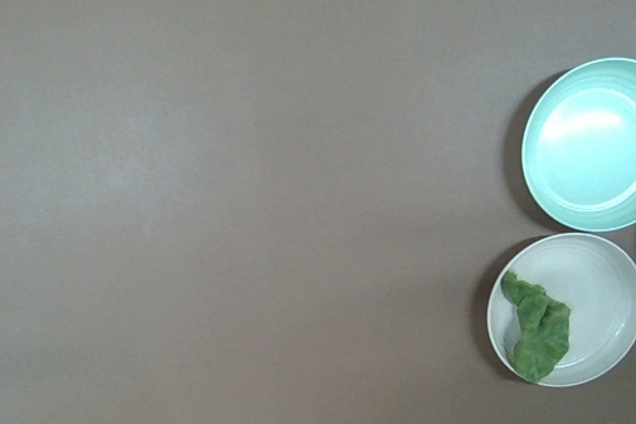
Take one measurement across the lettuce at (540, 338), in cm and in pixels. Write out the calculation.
Actual size ≈ 11.9 cm
Endpoints: (535, 284), (545, 377)
Size in the image = √((545 − 535)² + (377 − 284)²) = 94 px
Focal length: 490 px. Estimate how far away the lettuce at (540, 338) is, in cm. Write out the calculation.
Depth = focal length × actual size ÷ size in the image = 490 × 11.9 ÷ 94 = 62.0 cm
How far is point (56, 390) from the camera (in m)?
0.64
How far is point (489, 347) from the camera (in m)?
0.64
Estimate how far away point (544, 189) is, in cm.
58.4
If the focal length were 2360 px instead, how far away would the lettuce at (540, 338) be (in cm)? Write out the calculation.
Depth = focal length × actual size ÷ size in the image = 2360 × 11.9 ÷ 94 = 298.8 cm
